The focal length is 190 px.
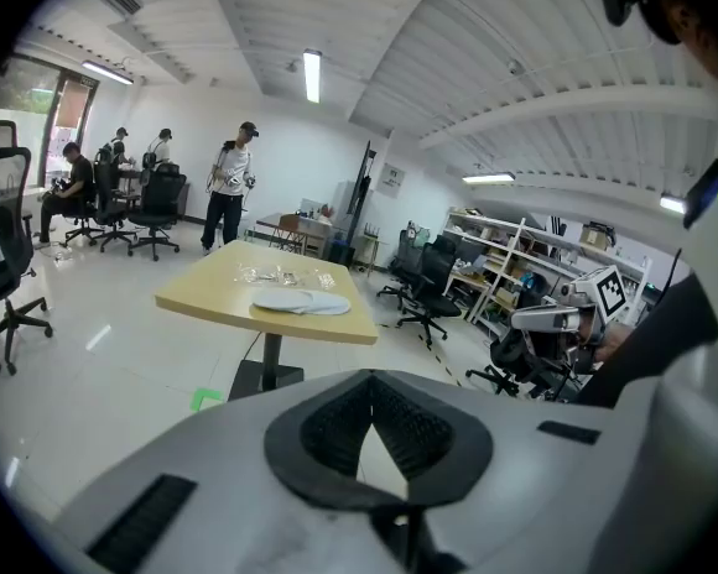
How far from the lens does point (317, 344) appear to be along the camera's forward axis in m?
1.457

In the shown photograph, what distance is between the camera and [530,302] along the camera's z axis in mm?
1149

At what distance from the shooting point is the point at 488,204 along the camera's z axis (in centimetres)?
378.1

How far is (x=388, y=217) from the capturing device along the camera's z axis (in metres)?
3.606

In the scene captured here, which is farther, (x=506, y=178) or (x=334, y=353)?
(x=506, y=178)

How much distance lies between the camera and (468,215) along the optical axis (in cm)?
346.4

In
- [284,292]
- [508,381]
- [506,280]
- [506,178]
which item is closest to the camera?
[284,292]

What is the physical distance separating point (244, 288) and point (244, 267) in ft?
0.524

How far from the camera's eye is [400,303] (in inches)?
101.10

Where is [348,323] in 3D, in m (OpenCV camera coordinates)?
(-0.031, 0.105, 0.533)

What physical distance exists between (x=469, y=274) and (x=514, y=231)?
55.70 inches

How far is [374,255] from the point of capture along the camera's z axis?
3463 mm

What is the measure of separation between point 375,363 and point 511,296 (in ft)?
7.527

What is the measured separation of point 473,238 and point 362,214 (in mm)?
2229

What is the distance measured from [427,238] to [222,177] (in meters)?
2.826

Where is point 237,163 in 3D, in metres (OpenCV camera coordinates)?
(-1.430, -1.411, 1.717)

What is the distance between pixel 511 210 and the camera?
133.01 inches

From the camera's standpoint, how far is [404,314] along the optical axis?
245.4cm

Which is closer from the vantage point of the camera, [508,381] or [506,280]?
[508,381]

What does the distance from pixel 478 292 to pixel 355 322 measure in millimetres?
3543

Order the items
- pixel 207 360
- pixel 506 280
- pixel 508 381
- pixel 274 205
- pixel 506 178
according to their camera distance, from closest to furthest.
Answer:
pixel 207 360 < pixel 508 381 < pixel 506 178 < pixel 506 280 < pixel 274 205

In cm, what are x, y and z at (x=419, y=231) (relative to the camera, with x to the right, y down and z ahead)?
(88.2, -81.5, 260.2)

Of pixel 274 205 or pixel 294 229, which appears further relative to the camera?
pixel 274 205
